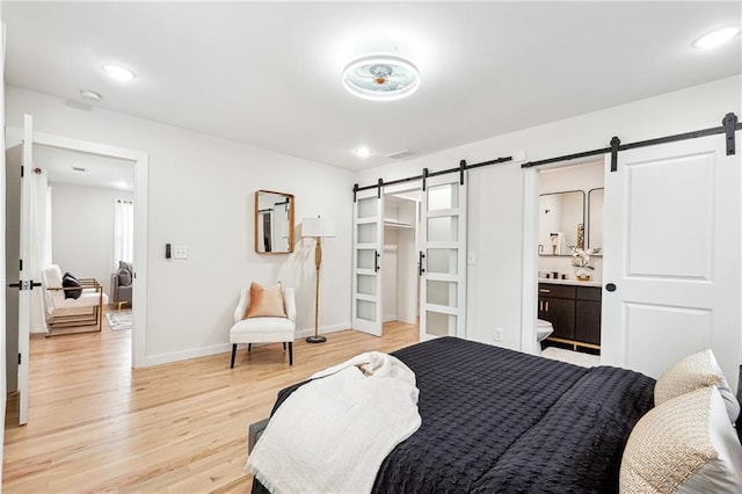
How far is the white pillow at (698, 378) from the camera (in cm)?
132.9
